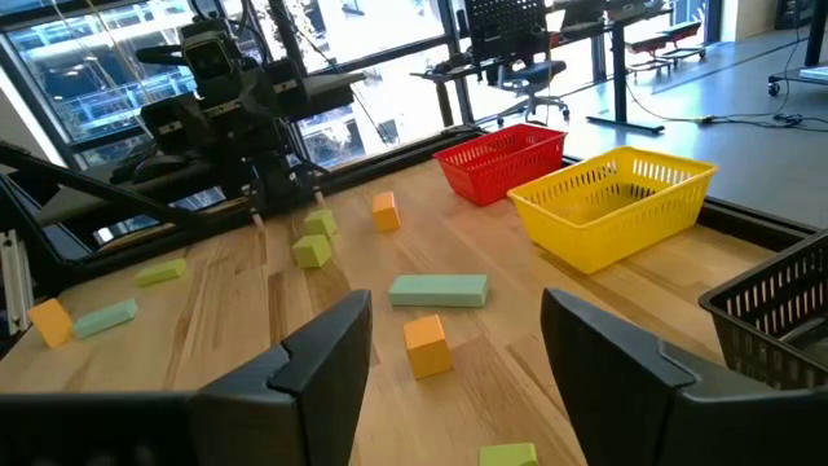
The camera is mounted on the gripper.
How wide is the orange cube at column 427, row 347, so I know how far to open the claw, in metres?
Something like 0.027 m.

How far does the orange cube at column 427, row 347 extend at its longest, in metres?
0.040 m.

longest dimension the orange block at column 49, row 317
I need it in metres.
0.048 m end to end.

